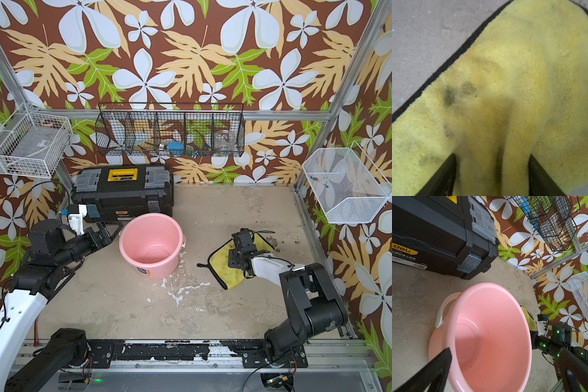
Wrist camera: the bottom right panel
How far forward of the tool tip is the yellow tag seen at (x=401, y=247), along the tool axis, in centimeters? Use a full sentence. To be level with the yellow tag seen at (x=401, y=247), the gripper must still advance 19.5 centimeters.
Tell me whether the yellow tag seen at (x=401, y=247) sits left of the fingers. Yes
